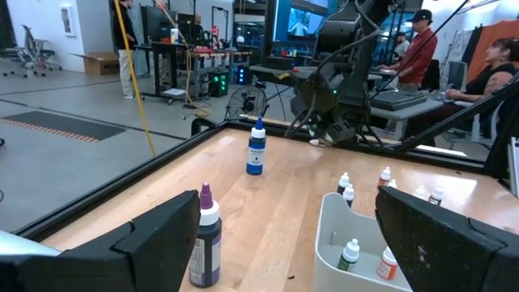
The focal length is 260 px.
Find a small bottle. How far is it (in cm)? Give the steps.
Location: (258, 140)
Edges: (254, 175), (260, 116)
Size in the image = √((260 - 254)² + (175 - 116)²) = 59 px
True size ≈ 11.4 cm
Depth = focal length · true size / size in the image = 260 · 11.4 / 59 = 50.2 cm
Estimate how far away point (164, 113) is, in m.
3.272
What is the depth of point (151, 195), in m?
0.421
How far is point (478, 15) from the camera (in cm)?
332.7
